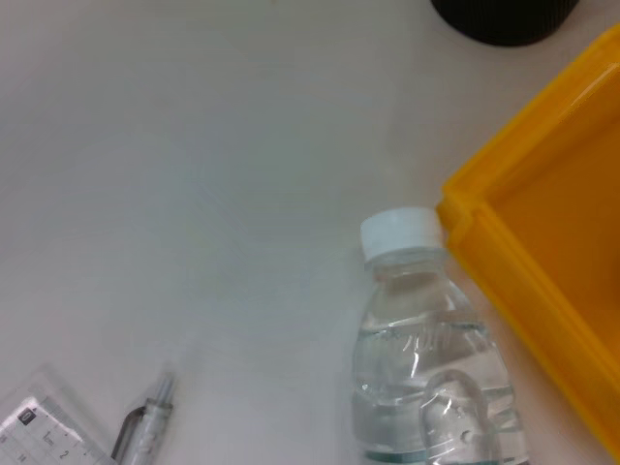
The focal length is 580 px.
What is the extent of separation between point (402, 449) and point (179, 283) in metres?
0.11

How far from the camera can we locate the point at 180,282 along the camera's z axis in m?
0.25

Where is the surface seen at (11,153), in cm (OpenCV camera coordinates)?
(-13.7, -3.6, 26.6)

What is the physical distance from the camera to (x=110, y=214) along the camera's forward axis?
0.26 meters

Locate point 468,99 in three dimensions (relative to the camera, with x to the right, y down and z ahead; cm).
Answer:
(7.5, -6.7, 29.2)

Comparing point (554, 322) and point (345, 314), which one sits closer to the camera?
point (554, 322)

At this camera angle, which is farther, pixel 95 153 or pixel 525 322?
pixel 95 153

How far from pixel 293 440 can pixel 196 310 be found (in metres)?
0.07

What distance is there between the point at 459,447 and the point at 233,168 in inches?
5.97

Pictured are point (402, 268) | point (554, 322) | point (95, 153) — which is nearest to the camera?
point (554, 322)

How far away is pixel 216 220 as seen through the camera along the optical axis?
0.26 m

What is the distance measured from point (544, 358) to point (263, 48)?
192 mm

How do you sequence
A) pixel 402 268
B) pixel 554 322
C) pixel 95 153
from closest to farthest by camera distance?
pixel 554 322 → pixel 402 268 → pixel 95 153

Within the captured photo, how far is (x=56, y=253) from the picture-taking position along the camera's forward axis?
9.97 inches

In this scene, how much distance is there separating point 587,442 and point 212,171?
0.653ft

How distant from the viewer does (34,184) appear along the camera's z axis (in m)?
0.26

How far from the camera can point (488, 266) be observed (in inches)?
8.63

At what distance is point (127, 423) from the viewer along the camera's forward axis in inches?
9.16

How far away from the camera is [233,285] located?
0.26 m

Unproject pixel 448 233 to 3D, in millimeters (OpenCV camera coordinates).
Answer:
(54, 0, 242)

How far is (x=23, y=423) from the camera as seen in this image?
232mm

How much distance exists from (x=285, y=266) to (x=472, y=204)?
0.294 feet

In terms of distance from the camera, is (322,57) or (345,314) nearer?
(345,314)
